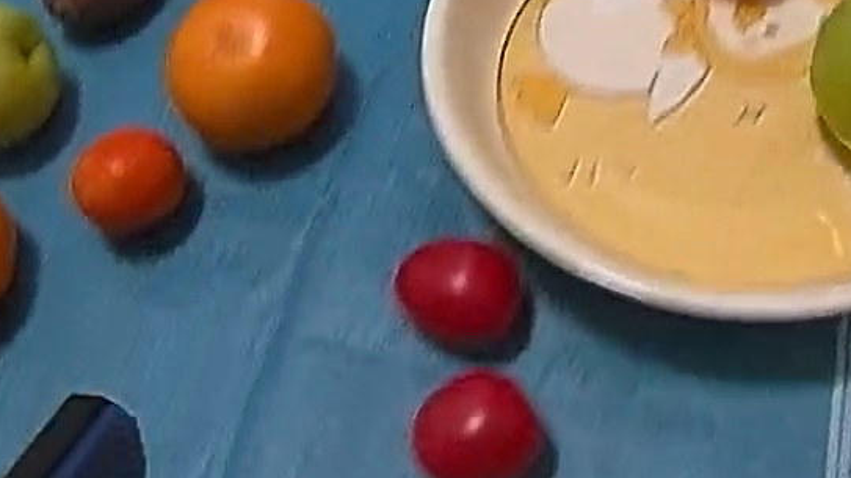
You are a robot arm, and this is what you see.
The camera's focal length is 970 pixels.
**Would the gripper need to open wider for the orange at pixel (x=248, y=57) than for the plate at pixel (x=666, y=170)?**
No.

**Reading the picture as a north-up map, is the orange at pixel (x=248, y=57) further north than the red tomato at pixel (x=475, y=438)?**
Yes.

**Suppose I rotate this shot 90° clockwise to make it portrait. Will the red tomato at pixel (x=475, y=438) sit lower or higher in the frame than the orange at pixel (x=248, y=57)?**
Lower.

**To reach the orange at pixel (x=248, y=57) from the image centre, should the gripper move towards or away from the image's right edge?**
Away from.

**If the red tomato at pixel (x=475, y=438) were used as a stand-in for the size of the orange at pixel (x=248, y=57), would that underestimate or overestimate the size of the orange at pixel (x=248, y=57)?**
Underestimate.

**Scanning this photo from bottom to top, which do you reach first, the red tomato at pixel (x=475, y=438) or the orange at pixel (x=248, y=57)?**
The red tomato.

